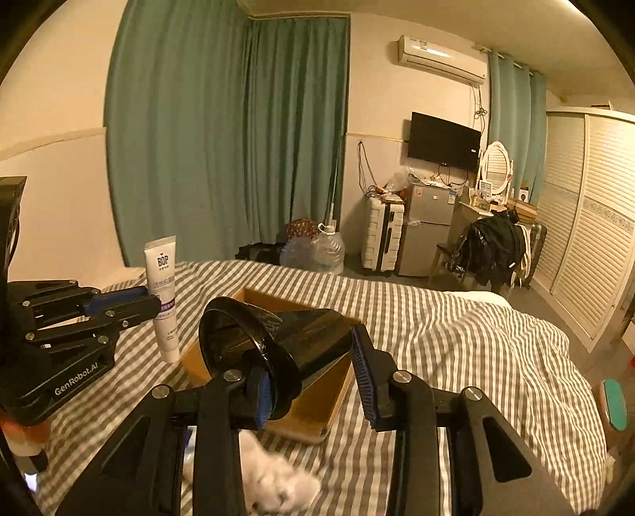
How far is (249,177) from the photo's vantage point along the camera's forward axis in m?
2.12

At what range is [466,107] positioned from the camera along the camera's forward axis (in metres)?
1.65

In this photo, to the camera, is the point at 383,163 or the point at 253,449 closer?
the point at 253,449

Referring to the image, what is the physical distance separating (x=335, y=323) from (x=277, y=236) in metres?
2.41

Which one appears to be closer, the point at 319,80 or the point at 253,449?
the point at 253,449

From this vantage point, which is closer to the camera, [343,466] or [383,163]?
[343,466]

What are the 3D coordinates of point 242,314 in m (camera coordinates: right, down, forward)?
(-0.032, 0.020, 0.099)

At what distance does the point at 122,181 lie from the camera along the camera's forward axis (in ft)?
2.36

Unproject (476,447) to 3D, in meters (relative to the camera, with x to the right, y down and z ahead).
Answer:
(0.041, 0.048, 0.040)

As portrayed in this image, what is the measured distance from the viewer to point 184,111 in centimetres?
102.0

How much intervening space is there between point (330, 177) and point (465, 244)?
56.02 inches

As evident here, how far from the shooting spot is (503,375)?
323 mm

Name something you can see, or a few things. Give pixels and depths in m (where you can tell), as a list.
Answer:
- black funnel-shaped hair-dryer nozzle [278, 349]: 0.091 m
- box [314, 413]: 0.327 m
- white sock [278, 480]
- bed [457, 341]: 0.386 m

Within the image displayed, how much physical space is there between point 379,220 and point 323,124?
103.4 cm

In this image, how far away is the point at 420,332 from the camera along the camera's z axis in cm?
45.4

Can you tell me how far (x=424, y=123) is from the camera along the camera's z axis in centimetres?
174.3

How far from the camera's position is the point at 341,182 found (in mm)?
2144

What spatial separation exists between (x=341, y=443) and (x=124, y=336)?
400 mm
